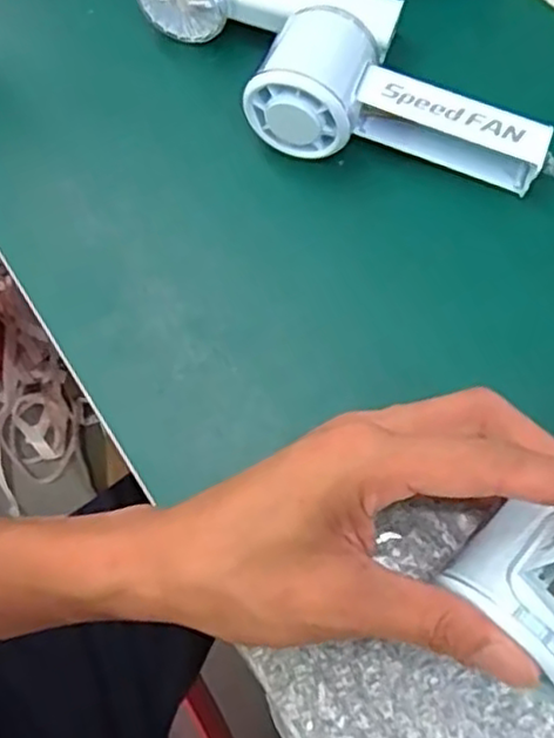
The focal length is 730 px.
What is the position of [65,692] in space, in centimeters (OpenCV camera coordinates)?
(-13.5, 20.3, 48.2)

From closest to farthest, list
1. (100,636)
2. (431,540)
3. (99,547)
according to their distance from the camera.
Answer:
1. (99,547)
2. (431,540)
3. (100,636)

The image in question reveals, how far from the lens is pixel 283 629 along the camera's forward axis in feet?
0.828

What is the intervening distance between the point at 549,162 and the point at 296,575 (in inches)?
10.23

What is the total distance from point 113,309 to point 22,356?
810 mm

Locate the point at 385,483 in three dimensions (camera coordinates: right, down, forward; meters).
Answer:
(0.036, 0.037, 0.247)

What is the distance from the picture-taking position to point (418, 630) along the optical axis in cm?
25.0

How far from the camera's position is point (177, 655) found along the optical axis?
21.87 inches

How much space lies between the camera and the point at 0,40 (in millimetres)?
459

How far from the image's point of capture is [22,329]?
3.622ft

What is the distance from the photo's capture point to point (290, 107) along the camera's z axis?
36.0cm

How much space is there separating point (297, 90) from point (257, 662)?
0.258 meters

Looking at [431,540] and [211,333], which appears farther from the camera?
[211,333]

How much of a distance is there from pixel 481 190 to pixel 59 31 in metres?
0.295

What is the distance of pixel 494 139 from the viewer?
361mm

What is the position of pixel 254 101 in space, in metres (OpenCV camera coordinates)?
(-0.012, -0.140, 0.367)

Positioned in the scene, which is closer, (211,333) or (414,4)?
(211,333)

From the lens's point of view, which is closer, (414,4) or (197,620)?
(197,620)

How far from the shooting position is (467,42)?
0.418 meters

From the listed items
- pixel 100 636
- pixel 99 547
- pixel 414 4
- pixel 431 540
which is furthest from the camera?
pixel 100 636

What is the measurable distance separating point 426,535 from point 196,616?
0.349 ft

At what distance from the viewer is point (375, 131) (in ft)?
1.246

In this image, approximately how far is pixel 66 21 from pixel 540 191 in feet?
1.055
